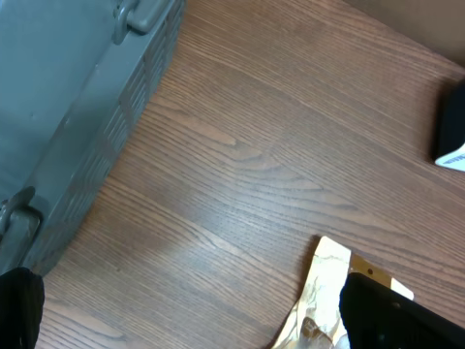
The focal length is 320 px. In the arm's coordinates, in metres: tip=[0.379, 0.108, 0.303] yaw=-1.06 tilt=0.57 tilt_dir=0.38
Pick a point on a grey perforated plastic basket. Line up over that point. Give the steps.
Grey perforated plastic basket: pixel (18, 79)
Going straight down, the gripper lands at: (168, 227)
Error right in the image ~ -0.195 m
Error up in the image ~ 0.187 m
Image right, in the arm's axes = (cos(yaw), sin(yaw)) = (cos(-1.06), sin(-1.06)) = (0.489, -0.872)
Image up, in the arm's axes = (-sin(yaw), cos(yaw)) = (0.872, 0.489)
Move = error right * image right + error up * image up = -0.195 * (0.489, -0.872) + 0.187 * (0.872, 0.489) = (0.068, 0.261) m
Target = tip + move = (0.379, 0.108) + (0.068, 0.261) = (0.447, 0.369) m
Length of the move = sqrt(0.068**2 + 0.261**2) = 0.270 m
Lined up to begin with (within 0.02 m)? 0.270 >= 0.02, so no
